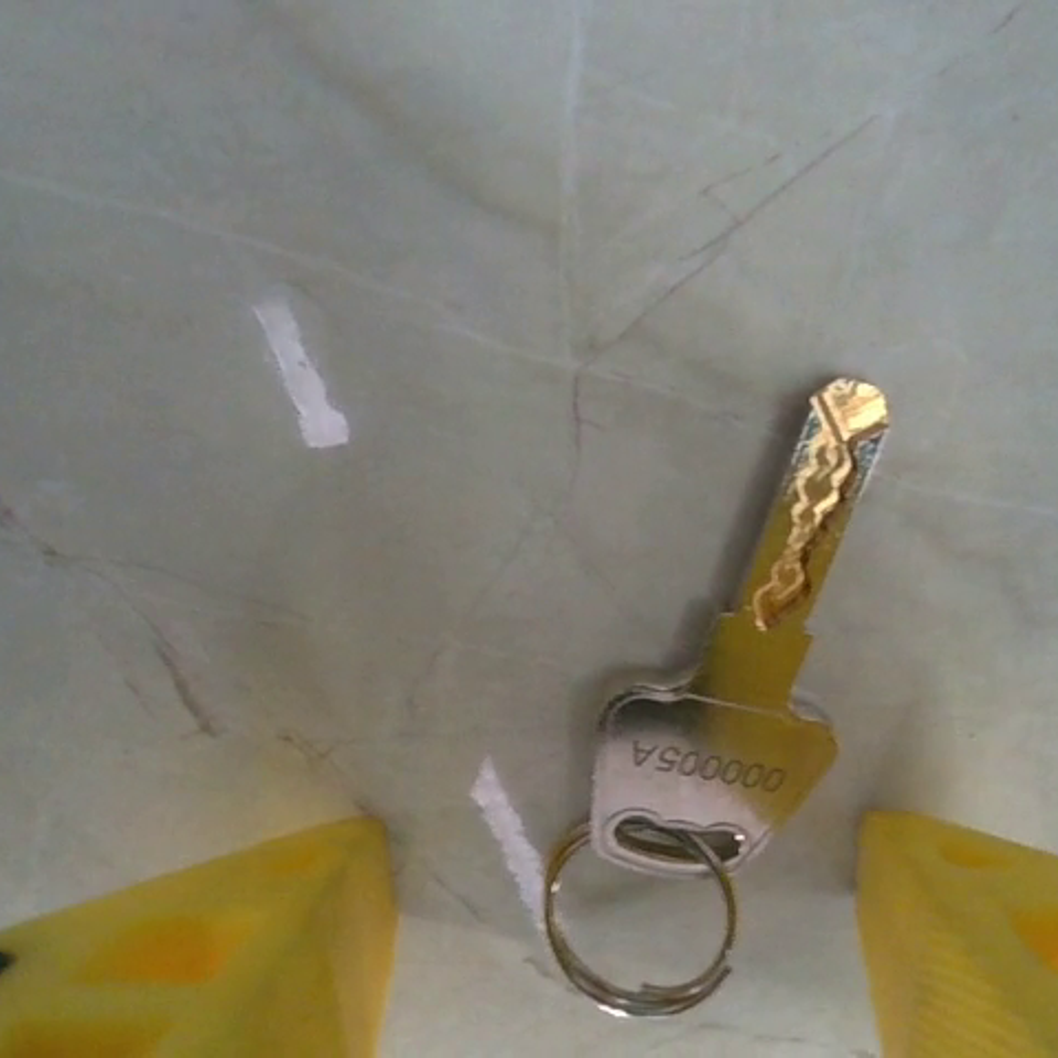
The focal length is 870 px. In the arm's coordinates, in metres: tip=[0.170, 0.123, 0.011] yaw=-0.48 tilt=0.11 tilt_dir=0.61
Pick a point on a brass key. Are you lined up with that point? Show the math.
Brass key: at (748, 717)
Spot straight below the gripper: (627, 859)
Gap right in the image ≈ 0.011 m
Gap up in the image ≈ 0.020 m
Image right, in the arm's axes = (cos(yaw), sin(yaw)) = (cos(-0.48), sin(-0.48)) = (0.887, -0.462)
Image up, in the arm's axes = (-sin(yaw), cos(yaw)) = (0.462, 0.887)
Move = gap right * image right + gap up * image up = 0.011 * (0.887, -0.462) + 0.020 * (0.462, 0.887) = (0.019, 0.013) m
Target = tip + move = (0.170, 0.123) + (0.019, 0.013) = (0.189, 0.136) m
Length of the move = sqrt(0.019^2 + 0.013^2) = 0.023 m
Lined up (within 0.02 m)? 0.023 >= 0.02, so no
